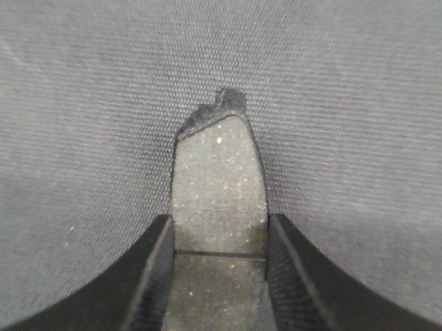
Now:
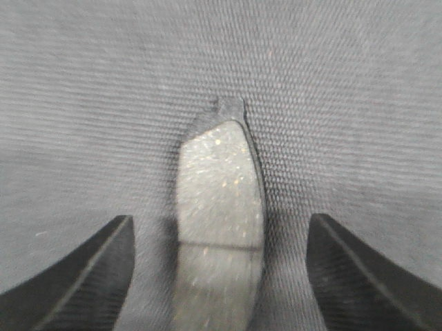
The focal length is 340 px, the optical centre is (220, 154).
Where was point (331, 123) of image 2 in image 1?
[318, 136]
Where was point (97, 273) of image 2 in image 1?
on the gripper
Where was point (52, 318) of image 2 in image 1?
on the gripper
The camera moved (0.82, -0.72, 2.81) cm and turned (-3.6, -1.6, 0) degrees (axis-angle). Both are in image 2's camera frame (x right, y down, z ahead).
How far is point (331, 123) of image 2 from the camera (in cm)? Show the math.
Match in image 1: (318, 136)
Lens distortion: small
Corrected for the turn = (318, 136) rotated by (3.6, 1.6, 0) degrees = (329, 114)
Shift in y = 114 - 123 = -9 px, too small to triangulate
Depth by eye ≈ 14.9 cm
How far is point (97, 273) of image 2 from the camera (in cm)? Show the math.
Match in image 1: it moves with the camera, so can't triangulate
Depth by eye ≈ 8.3 cm
